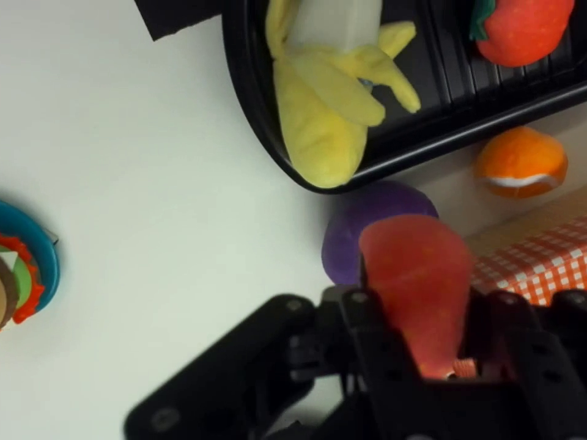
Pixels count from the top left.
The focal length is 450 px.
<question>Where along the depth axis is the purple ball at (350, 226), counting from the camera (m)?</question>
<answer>The purple ball at (350, 226) sits about 0.283 m away.</answer>
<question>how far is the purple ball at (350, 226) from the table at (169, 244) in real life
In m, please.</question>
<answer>Around 0.140 m, point to point.</answer>
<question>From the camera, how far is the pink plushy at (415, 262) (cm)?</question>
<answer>13.8 cm.</answer>
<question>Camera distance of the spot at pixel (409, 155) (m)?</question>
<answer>Maybe 0.295 m.</answer>
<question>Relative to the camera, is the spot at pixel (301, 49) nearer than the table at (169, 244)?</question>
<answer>yes</answer>
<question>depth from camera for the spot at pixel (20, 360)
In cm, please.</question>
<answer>I'd estimate 36.6 cm.</answer>
